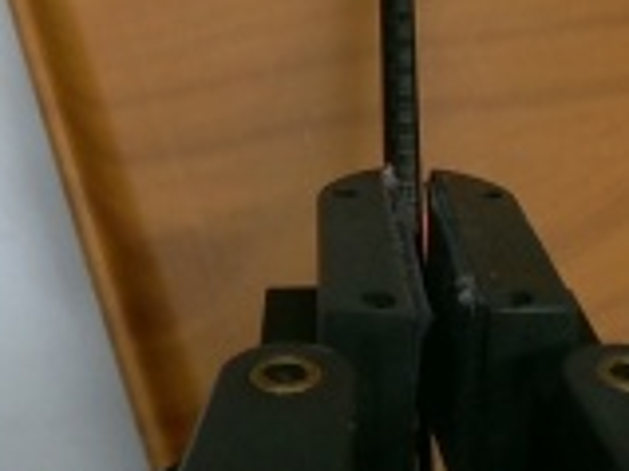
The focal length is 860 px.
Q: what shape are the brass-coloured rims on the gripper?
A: round, like rings
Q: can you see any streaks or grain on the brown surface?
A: yes, some faint streaks
Q: Of the point at 401,9 and the surface at 468,1, which one is farther from the camera?
A: The surface at 468,1
Q: whether the surface at 89,120 is farther from the viewer than the surface at 286,449
Reply YES or NO.
A: YES
Q: Depth estimate for the surface at 318,385, please. Roughly is fine.
A: 7 cm
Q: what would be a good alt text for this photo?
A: a black gripper with a thin dark rod at its jaws, seen over a brown wood-look surface.
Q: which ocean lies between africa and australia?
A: the indian ocean lies between them.
